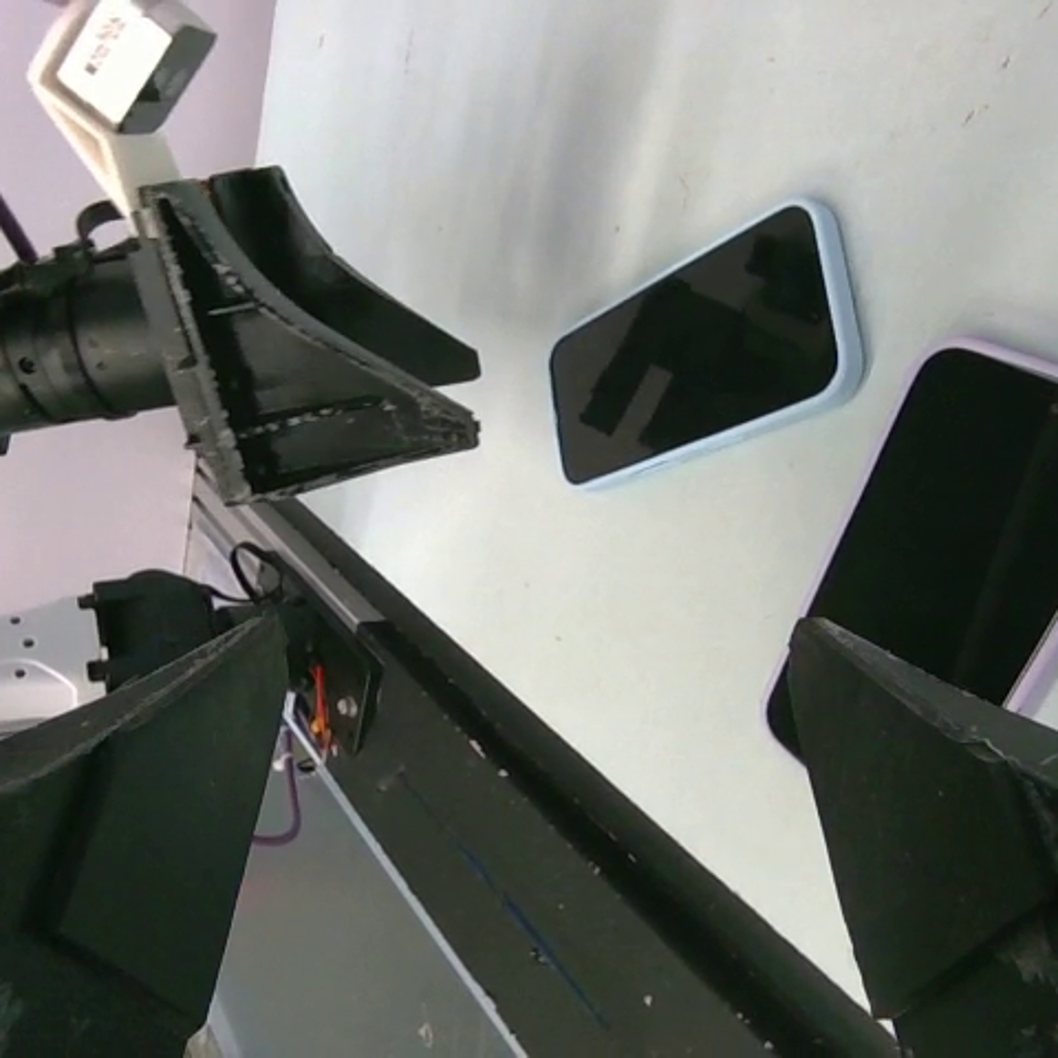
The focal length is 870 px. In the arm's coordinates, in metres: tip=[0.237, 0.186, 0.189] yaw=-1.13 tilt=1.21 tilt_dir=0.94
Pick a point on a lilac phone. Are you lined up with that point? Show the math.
Lilac phone: pixel (1023, 472)
Going straight down, the gripper lands at: (979, 615)
Gap right in the picture ≈ 0.015 m
Gap up in the picture ≈ 0.041 m
Picture right, in the arm's axes = (cos(yaw), sin(yaw)) = (cos(-1.13), sin(-1.13)) = (0.427, -0.904)
Picture up, in the arm's axes = (-sin(yaw), cos(yaw)) = (0.904, 0.427)
Move = gap right · picture right + gap up · picture up = 0.015 · (0.427, -0.904) + 0.041 · (0.904, 0.427) = (0.043, 0.004) m
Goal = tip + move = (0.237, 0.186) + (0.043, 0.004) = (0.280, 0.190) m
Length of the move = √(0.043² + 0.004²) = 0.043 m
Lined up (within 0.02 m)? 0.043 ≥ 0.02, so no
